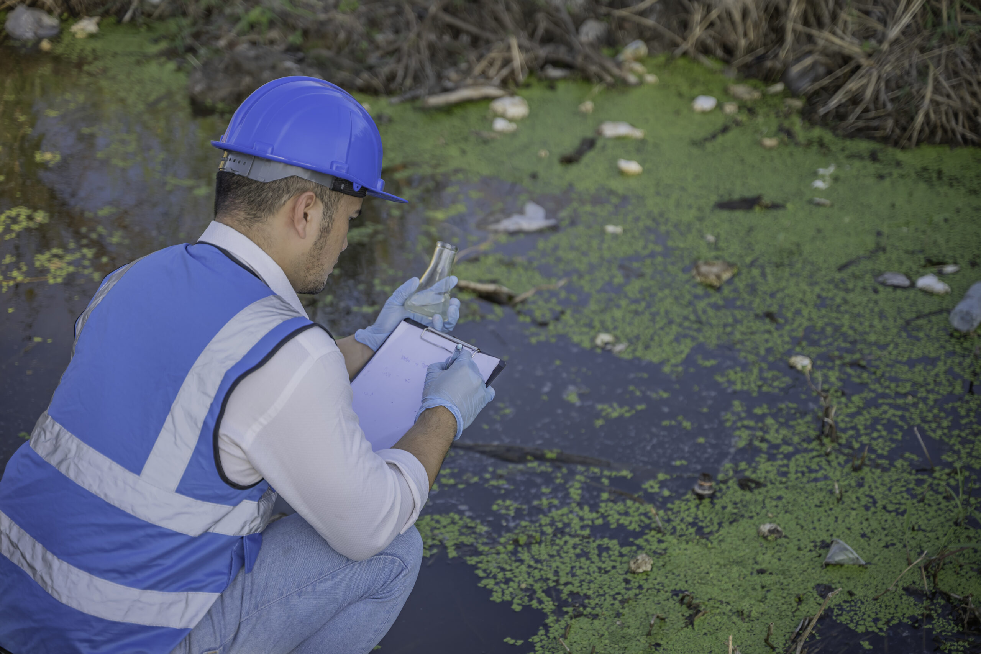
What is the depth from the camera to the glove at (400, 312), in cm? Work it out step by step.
Edge pixels: (354, 333), (459, 307)
Actual size across the line of sight ≈ 16.7 cm
Size in pixels = √((459 - 354)² + (333 - 307)²) = 108 px
Focal length ≈ 1800 px
Depth = focal length × actual size / size in pixels = 1800 × 16.7 / 108 = 278.3 cm
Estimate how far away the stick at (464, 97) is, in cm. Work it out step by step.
Edge pixels: (422, 103), (504, 90)
Actual size across the line of sight ≈ 31.4 cm
Size in pixels = √((504 - 422)² + (103 - 90)²) = 83 px
Depth = focal length × actual size / size in pixels = 1800 × 31.4 / 83 = 681.0 cm
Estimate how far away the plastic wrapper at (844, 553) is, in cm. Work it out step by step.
Edge pixels: (823, 562), (865, 562)
Actual size across the line of sight ≈ 8.6 cm
Size in pixels = 865 - 823 = 42 px
Depth = focal length × actual size / size in pixels = 1800 × 8.6 / 42 = 368.6 cm
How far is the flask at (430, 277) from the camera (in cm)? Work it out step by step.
Edge pixels: (448, 243), (424, 315)
Actual size across the line of sight ≈ 11.6 cm
Size in pixels = √((448 - 424)² + (315 - 243)²) = 76 px
Depth = focal length × actual size / size in pixels = 1800 × 11.6 / 76 = 274.7 cm
